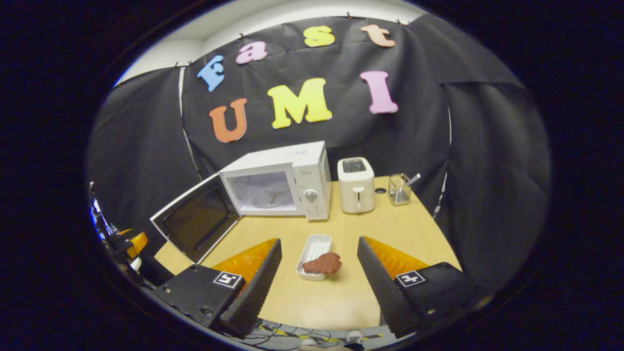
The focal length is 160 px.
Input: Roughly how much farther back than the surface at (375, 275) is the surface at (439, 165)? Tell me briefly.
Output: Roughly 29.0 inches farther from the camera.
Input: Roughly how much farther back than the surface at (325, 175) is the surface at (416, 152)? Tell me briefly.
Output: Roughly 9.3 inches farther from the camera.
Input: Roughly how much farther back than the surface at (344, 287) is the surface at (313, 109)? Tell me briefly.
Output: Roughly 22.0 inches farther from the camera.
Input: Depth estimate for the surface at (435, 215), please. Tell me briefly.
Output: Looks like 39.6 inches.
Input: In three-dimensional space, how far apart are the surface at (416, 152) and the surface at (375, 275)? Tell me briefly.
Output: Straight line: 38.9 inches.
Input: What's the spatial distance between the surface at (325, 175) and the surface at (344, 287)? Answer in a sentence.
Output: They're about 17.2 inches apart.
